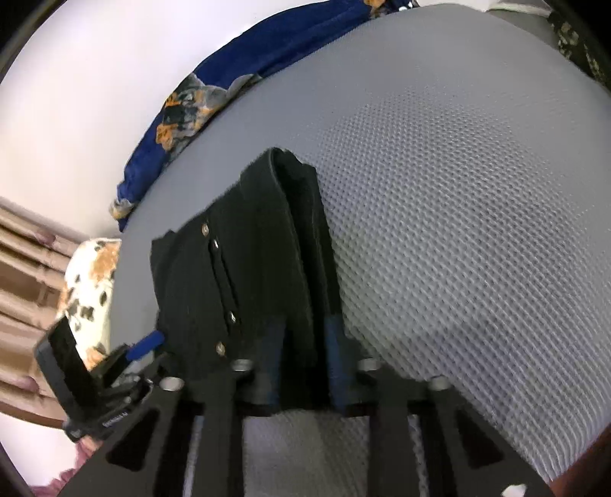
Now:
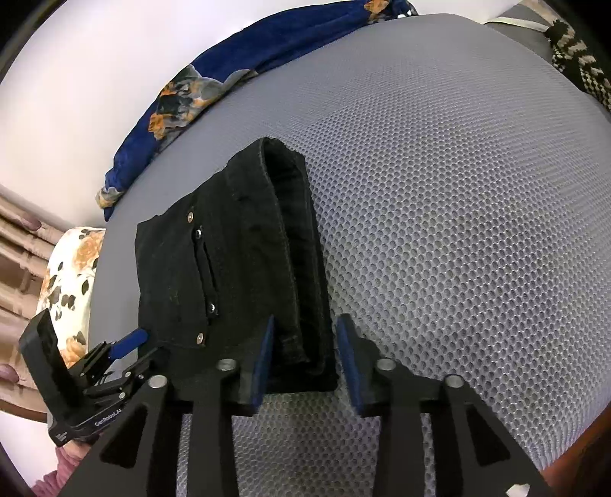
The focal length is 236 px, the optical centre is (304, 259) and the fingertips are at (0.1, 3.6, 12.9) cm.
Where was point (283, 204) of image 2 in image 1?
[295, 216]
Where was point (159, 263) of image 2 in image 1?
[176, 277]
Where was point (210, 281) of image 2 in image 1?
[228, 290]
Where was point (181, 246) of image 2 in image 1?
[198, 258]
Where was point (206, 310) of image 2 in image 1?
[224, 318]
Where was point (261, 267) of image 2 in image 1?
[276, 274]
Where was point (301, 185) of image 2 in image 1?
[311, 199]
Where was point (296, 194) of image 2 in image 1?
[307, 207]
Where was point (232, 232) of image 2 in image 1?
[247, 242]
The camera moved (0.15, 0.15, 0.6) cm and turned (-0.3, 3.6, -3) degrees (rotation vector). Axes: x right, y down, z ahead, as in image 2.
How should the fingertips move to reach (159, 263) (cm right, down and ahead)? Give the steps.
In image 1: (176, 277)
Lens distortion: too large to triangulate
Depth: about 22.9 cm
Right of the camera: about -16.4 cm
Down from the camera: about 0.5 cm
From the fingertips = (right, down, depth) - fingertips = (-16.4, 0.5, 22.9) - (0.1, 3.6, 12.9) = (-16.5, -3.1, 10.0) cm
Is that point where the fingertips would close? no
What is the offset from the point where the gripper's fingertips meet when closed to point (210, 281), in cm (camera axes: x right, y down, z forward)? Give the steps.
In image 1: (228, 290)
Lens distortion: small
With the camera's turn undone = (228, 290) rotated by (0.3, -3.6, 3) degrees = (210, 285)
Disparity in y = 285 - 281 = 4 px, too small to triangulate
Depth: about 17.3 cm
Right of the camera: about -7.3 cm
Down from the camera: about 1.7 cm
From the fingertips = (right, down, depth) - fingertips = (-7.3, 1.7, 17.3) - (0.1, 3.6, 12.9) = (-7.4, -1.9, 4.4) cm
Is that point where the fingertips would close? no
